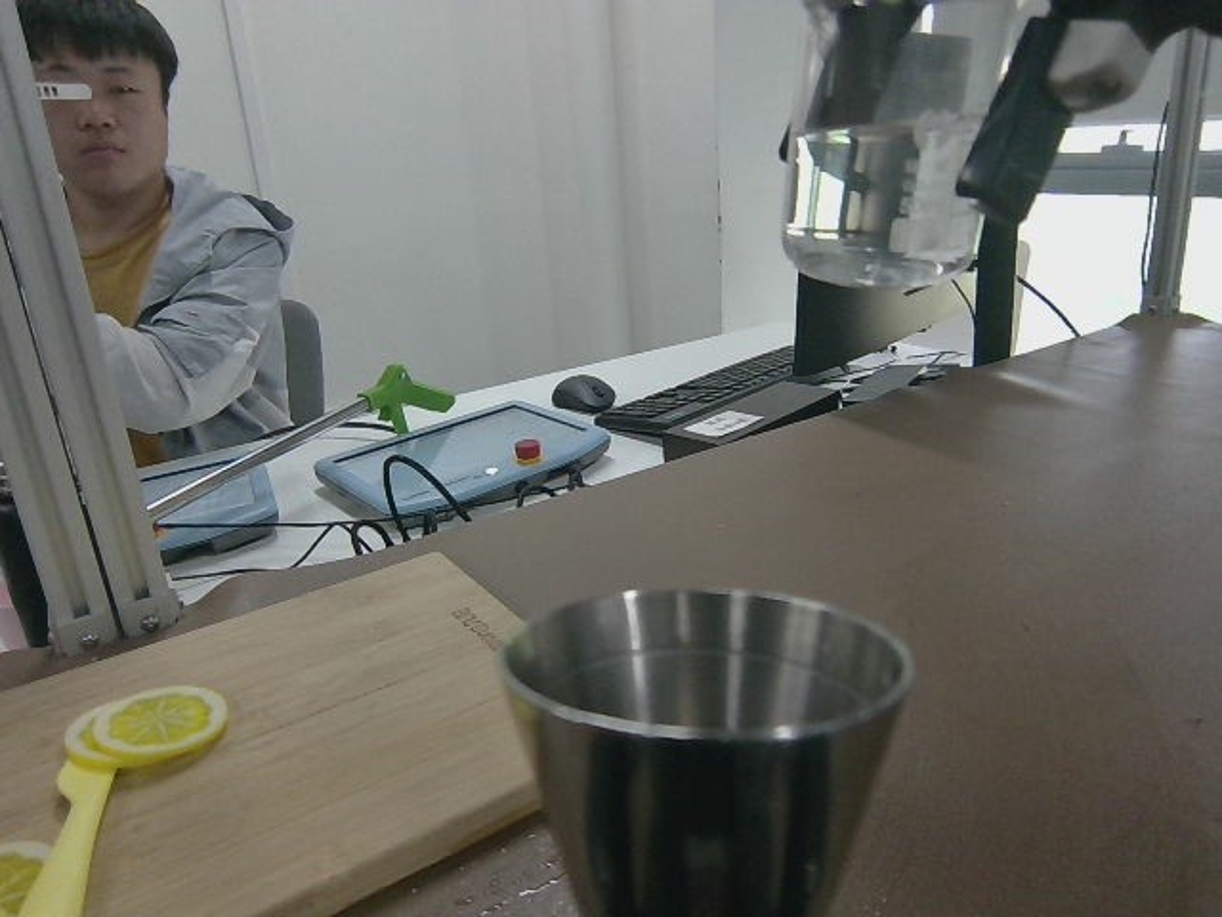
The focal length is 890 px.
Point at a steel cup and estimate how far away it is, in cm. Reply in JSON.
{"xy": [760, 717], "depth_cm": 18.1}
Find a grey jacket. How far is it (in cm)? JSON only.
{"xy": [197, 371], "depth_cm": 115.9}
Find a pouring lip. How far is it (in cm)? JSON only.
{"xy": [545, 705], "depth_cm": 13.9}
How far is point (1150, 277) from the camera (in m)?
1.123
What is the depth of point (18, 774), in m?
0.402
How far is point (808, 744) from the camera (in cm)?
13.1
